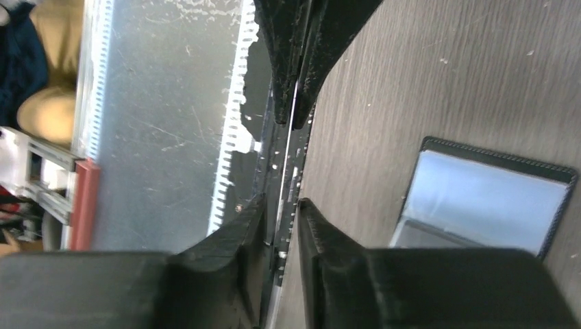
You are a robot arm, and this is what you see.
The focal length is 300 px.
The spot at (445, 290) and the spot at (32, 66): which is further from the camera?
the spot at (32, 66)

Which sits in front relative to the camera, the spot at (497, 136) or the spot at (279, 30)?
the spot at (279, 30)

Guess how far the spot at (35, 219) is from the lens. Report lengths in cm.
253.1 cm

Using depth, how far is the spot at (279, 30) from the spot at (32, 66)? Report lengths in cm.
102.9 cm

how much farther is the spot at (334, 195) compared to the spot at (472, 190)
Report lengths in cm.
7.7 cm

From the spot at (497, 136), how far is the spot at (35, 219)? Report lengths in cm.
331.5 cm

Kindly provide the distance between the spot at (472, 190) and the spot at (445, 290). Report lengths in cm.
23.6 cm

